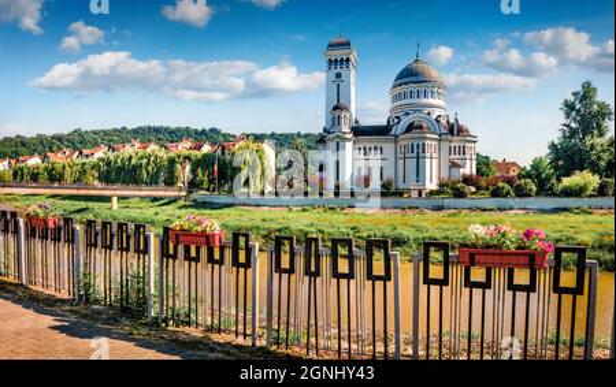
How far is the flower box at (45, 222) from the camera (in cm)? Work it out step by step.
Endpoints: (27, 222), (58, 222)
Physical span ≈ 35.2 cm
Apparent span = 58 - 27 = 31 px
Focal length ≈ 460 px
Depth = focal length · physical span / apparent span = 460 · 35.2 / 31 = 522.3 cm
